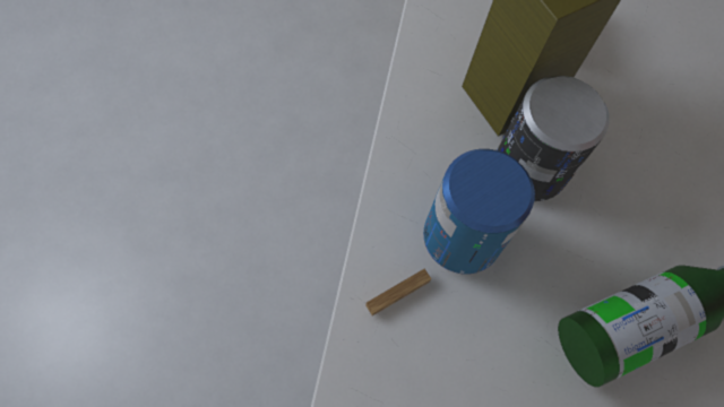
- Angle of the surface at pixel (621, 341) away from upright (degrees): 75
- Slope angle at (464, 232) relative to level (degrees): 90
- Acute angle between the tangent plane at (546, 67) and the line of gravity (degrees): 0
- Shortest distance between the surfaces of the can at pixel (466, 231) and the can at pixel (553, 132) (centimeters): 2.9
